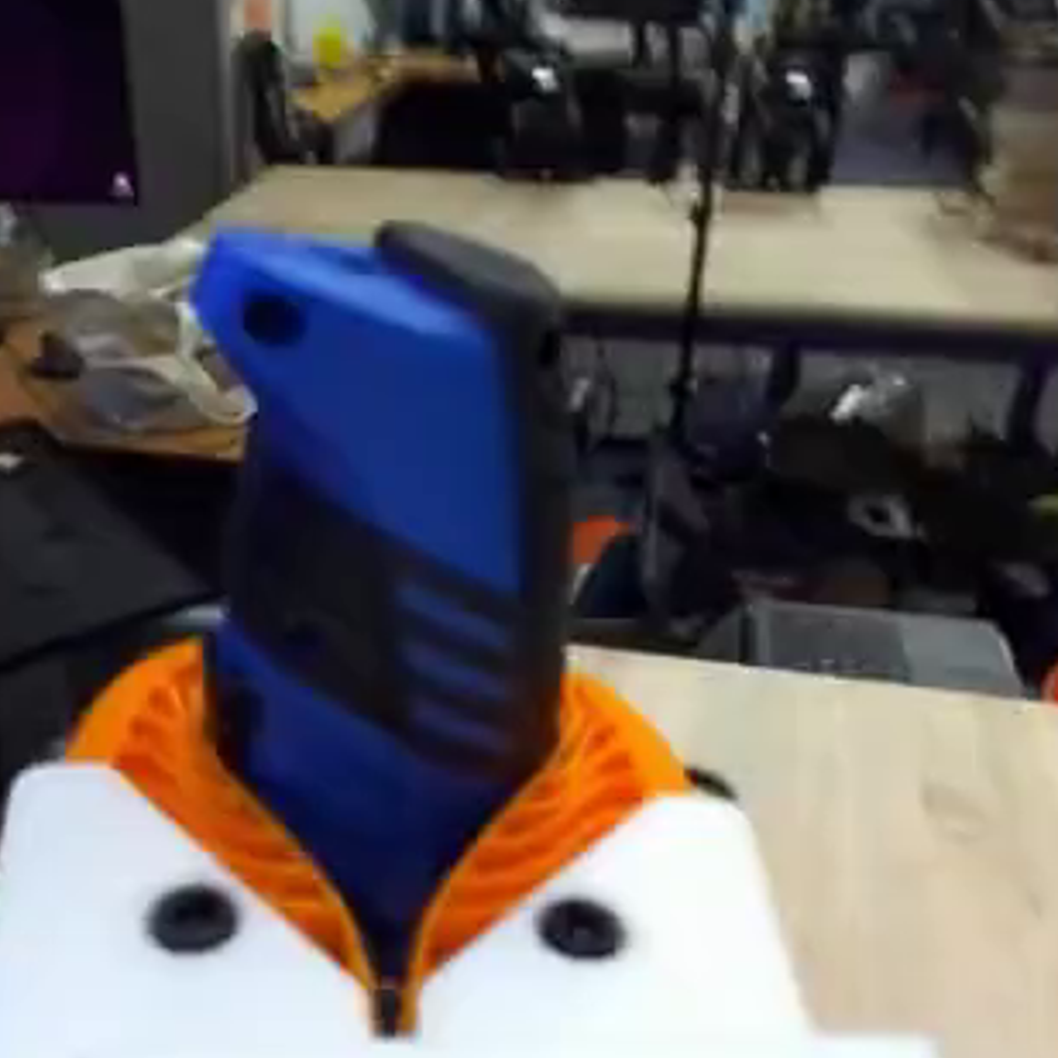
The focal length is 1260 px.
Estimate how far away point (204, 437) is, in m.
1.447
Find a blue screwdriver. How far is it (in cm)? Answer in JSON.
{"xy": [393, 561], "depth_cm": 16.3}
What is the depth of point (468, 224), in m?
2.324
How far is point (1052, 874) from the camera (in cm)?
70.3
